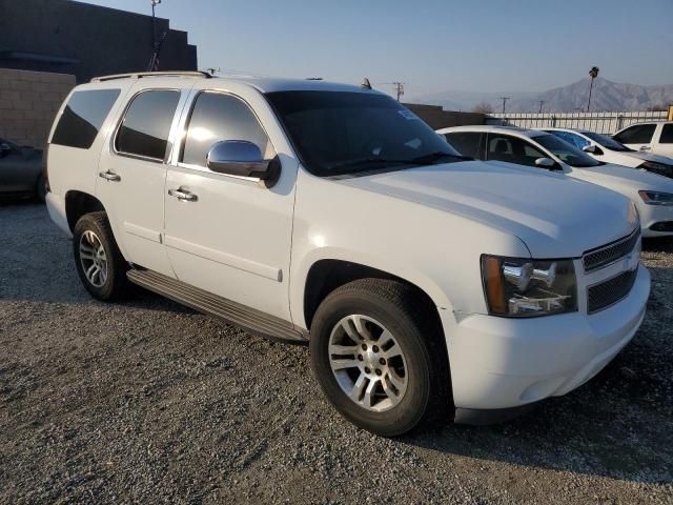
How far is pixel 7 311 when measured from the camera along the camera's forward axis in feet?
16.1

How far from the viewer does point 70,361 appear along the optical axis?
3922mm

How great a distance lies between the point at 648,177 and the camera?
7438 mm

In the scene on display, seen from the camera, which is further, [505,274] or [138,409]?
[138,409]

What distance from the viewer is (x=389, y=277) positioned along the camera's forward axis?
9.60ft

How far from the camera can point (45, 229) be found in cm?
845

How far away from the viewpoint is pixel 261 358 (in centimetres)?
398

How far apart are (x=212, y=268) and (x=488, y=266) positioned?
6.44 feet

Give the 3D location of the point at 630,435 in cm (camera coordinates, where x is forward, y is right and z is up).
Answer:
(303, 158, -98)

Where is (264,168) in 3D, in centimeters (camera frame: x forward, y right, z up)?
(326, -42, 49)

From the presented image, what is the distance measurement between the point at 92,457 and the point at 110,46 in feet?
99.8

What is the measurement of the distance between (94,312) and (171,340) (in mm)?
1039

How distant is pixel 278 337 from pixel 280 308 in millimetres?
176

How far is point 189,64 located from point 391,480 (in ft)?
111

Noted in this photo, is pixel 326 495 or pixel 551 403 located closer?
pixel 326 495

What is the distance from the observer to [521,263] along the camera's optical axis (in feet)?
8.20

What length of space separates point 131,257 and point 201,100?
1472 mm

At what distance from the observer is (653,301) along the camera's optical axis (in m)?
5.02

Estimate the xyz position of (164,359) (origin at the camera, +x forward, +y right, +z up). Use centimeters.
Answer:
(396, -121, -75)

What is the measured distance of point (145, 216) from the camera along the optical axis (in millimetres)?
4227
